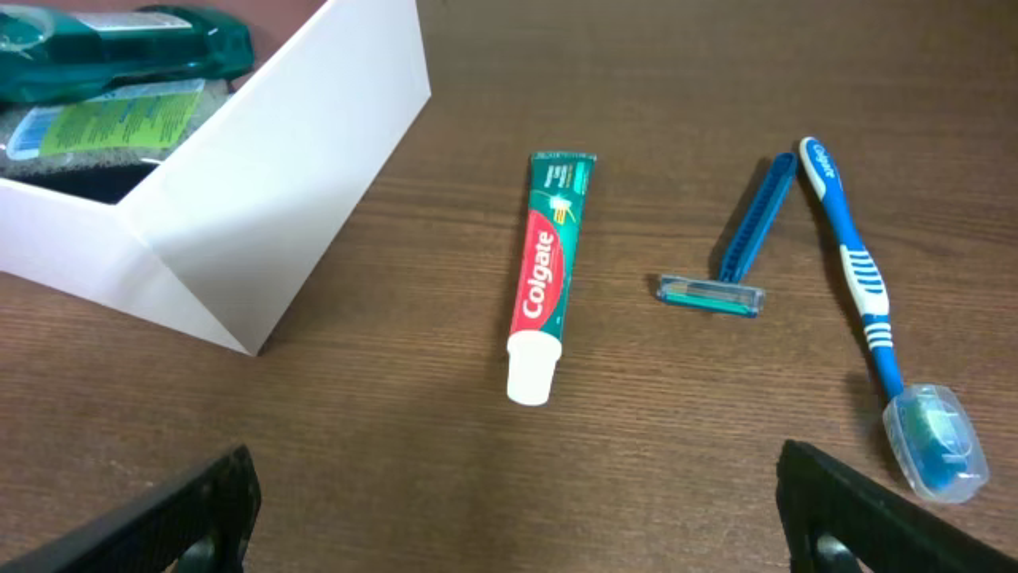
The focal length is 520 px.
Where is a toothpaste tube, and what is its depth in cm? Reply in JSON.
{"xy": [560, 167], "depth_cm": 26.0}
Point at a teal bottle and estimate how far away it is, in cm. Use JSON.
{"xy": [75, 54], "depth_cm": 23.2}
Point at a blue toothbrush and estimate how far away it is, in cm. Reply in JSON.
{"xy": [931, 435], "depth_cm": 17.2}
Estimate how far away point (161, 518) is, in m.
0.07
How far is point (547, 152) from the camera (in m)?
0.28
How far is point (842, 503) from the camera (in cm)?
7.6
